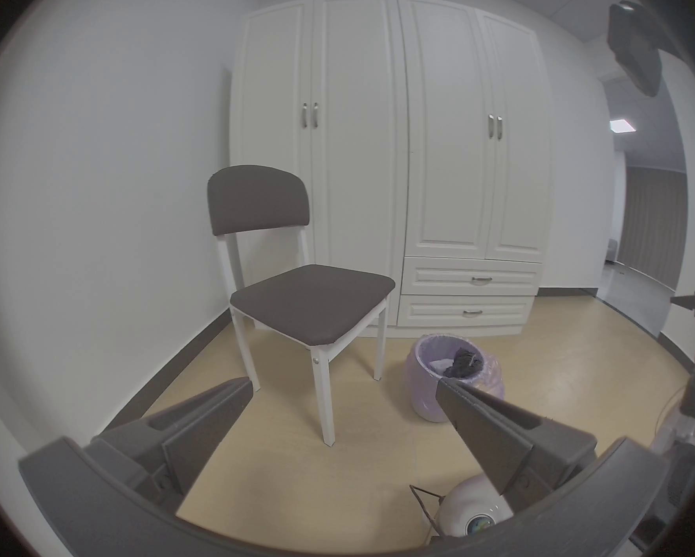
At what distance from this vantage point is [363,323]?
0.512 m

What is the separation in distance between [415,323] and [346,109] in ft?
3.390

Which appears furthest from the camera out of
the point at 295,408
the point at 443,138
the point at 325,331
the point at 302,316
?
the point at 443,138

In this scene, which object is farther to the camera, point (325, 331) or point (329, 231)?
point (329, 231)

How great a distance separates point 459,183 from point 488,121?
33.0 cm

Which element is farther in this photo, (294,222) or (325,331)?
(294,222)

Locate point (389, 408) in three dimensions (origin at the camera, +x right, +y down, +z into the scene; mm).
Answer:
(154, 462, 645)

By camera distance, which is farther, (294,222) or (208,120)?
(208,120)

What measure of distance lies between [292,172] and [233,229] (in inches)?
16.78

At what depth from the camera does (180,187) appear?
71.4cm

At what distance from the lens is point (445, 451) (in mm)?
464

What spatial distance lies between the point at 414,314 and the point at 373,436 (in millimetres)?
598

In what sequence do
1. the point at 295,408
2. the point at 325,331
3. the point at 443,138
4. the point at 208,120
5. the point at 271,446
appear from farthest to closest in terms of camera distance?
the point at 208,120, the point at 443,138, the point at 295,408, the point at 271,446, the point at 325,331

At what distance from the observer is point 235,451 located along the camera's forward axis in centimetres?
44.7

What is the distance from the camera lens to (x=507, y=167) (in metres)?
0.697

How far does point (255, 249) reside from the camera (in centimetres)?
92.7

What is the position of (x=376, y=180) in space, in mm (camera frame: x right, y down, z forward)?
(120, -401, 783)

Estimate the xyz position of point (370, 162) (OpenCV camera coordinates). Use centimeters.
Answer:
(9.6, -47.1, 75.9)

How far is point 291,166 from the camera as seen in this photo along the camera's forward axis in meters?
0.787

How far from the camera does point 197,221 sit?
851 mm

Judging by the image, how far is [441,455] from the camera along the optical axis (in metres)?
0.455

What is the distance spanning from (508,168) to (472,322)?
30.56 inches

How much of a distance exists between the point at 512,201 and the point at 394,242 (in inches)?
23.73
